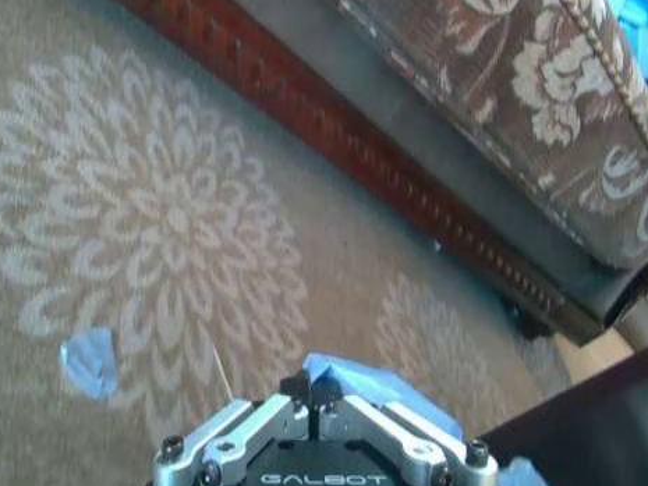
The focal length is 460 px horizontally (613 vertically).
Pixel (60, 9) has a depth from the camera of 57.7 cm.
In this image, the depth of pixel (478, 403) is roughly 97.0 cm.
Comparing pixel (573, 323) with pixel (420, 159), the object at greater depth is pixel (573, 323).
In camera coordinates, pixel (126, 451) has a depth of 41.5 cm.
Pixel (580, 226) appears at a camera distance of 85.5 cm.
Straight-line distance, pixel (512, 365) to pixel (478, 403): 26.0 cm.
